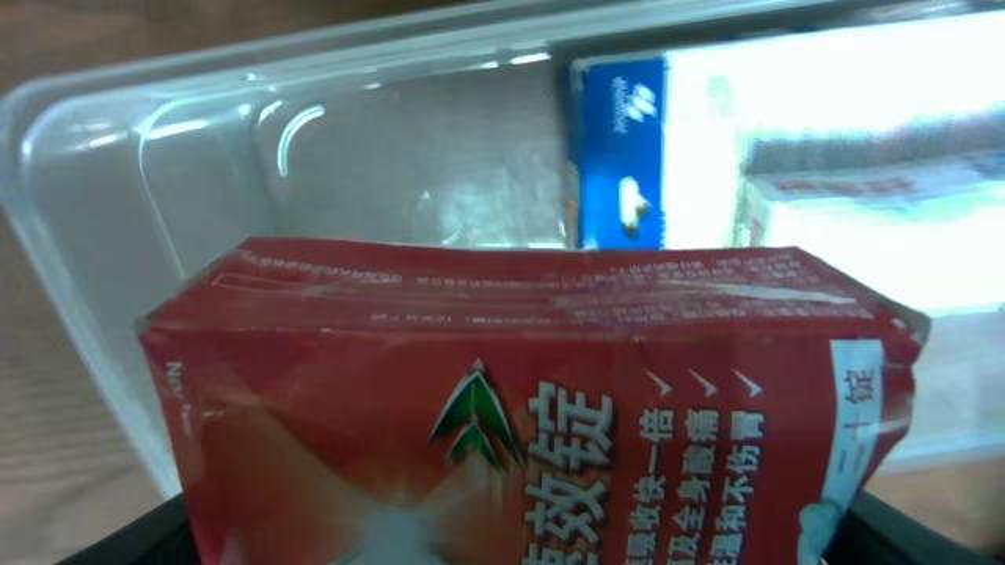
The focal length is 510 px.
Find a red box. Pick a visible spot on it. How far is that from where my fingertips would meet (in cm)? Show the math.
Where the fingertips would meet: pixel (501, 464), depth ≈ 9.5 cm
Red box: pixel (445, 407), depth ≈ 5.6 cm
Ahead = object depth - fingertip depth = 5.6 - 9.5 = -3.9 cm
Right of the fingertips ≈ -0.6 cm
Down from the fingertips ≈ -2.0 cm
Distance = sqrt(ahead^2 + right^2 + down^2) = sqrt((-3.9)^2 + (-0.6)^2 + (-2.0)^2) = 4.4 cm
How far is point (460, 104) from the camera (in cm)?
19.1
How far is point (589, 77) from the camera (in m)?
0.166
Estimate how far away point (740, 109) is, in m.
0.171
